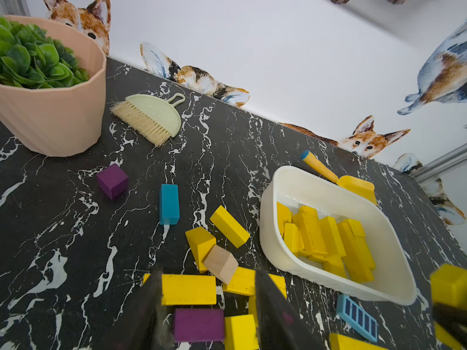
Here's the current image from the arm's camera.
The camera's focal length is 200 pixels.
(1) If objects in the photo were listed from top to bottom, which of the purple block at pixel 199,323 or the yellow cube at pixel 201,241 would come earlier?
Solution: the yellow cube
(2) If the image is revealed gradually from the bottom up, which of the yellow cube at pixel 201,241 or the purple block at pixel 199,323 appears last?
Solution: the yellow cube
